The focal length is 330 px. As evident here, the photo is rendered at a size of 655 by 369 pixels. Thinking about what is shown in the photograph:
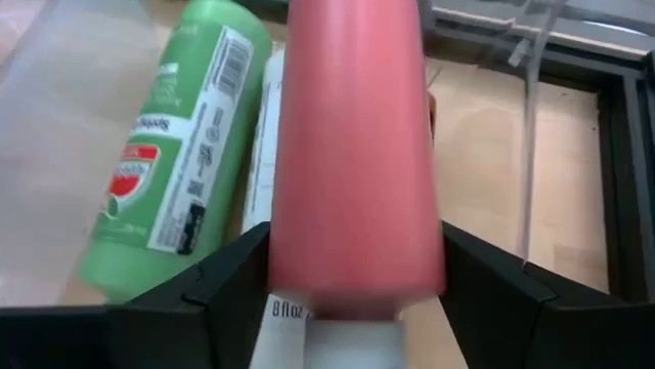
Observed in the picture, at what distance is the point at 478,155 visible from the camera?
7.71 inches

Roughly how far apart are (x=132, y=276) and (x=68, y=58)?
166 millimetres

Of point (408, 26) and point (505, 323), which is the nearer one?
point (505, 323)

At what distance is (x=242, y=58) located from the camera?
0.496ft

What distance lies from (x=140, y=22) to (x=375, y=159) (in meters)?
0.21

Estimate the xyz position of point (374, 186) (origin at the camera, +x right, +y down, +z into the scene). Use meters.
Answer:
(0.012, 0.001, 0.081)

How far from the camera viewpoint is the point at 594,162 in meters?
0.20

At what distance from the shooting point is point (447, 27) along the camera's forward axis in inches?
8.26

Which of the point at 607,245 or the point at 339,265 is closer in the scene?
the point at 339,265

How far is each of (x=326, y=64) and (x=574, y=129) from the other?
19.1 centimetres

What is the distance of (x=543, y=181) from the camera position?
0.19 metres

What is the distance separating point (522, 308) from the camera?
2.43 inches

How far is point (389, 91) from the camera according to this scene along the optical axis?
3.57 inches

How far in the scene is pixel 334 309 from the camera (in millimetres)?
80

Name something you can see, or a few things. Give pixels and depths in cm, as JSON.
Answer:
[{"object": "pinkish-red paint tube", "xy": [356, 144], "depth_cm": 8.4}, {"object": "green tube", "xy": [169, 164], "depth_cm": 13.1}, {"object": "white tube", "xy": [268, 123], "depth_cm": 14.2}]

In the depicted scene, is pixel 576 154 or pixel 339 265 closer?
pixel 339 265

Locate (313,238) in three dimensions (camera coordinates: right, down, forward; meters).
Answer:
(-0.003, 0.013, 0.078)

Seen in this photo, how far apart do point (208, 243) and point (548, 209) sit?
0.598ft
